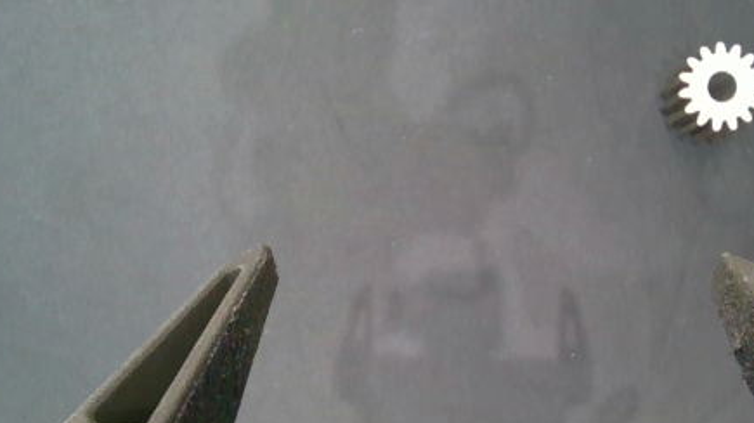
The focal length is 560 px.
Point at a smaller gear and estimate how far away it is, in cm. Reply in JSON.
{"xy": [711, 99], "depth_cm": 27.4}
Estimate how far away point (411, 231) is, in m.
0.299
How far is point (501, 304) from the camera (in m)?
0.302
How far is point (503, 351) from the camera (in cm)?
30.3
